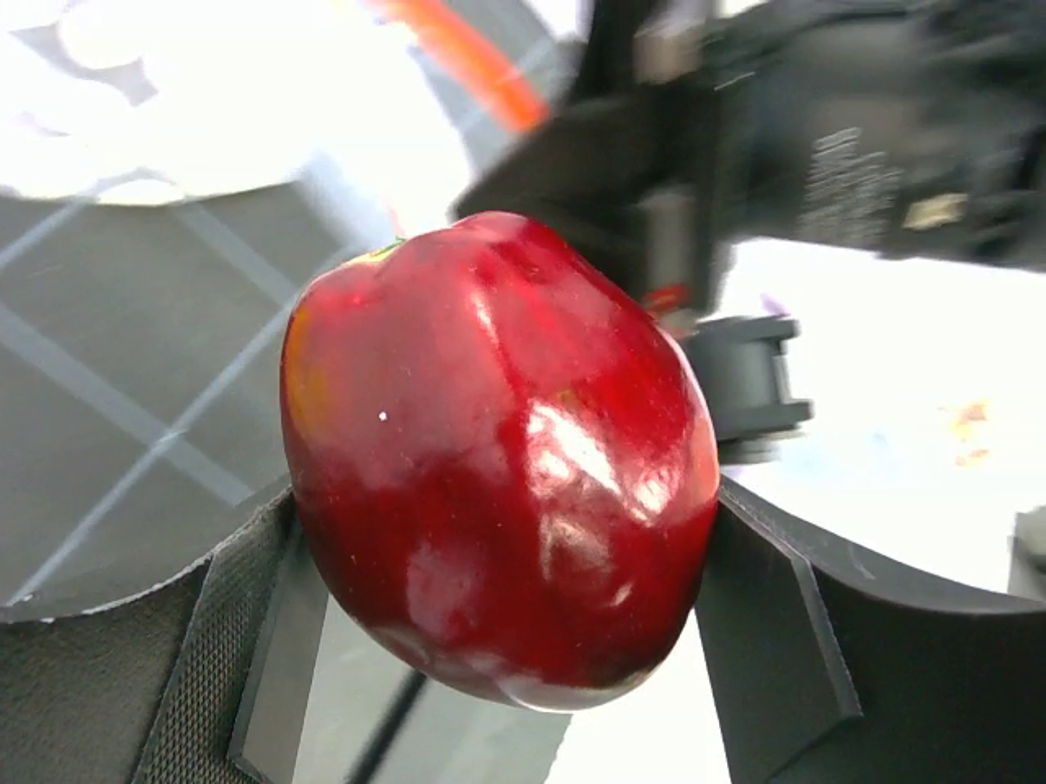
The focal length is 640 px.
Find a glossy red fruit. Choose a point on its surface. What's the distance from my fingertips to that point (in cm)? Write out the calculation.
Where the fingertips would meet: at (510, 474), depth ≈ 14.9 cm
Glossy red fruit: at (499, 458), depth ≈ 8.7 cm
Ahead = object depth − fingertip depth = 8.7 − 14.9 = -6.2 cm
Right of the fingertips ≈ 0.0 cm
Down from the fingertips ≈ -1.0 cm
Straight-line distance = √(ahead² + right² + down²) = √((-6.2)² + 0.0² + (-1.0)²) = 6.3 cm
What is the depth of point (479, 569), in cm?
9.1
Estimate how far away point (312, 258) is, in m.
0.384
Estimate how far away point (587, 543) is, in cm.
9.0
